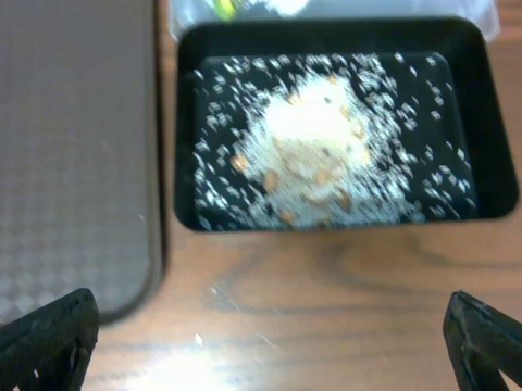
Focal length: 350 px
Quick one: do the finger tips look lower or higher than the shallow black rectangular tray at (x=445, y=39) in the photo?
Lower
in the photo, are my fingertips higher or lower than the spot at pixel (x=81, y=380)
Higher
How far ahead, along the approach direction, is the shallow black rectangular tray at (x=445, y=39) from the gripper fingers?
28.8 centimeters
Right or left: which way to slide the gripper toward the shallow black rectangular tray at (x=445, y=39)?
Right
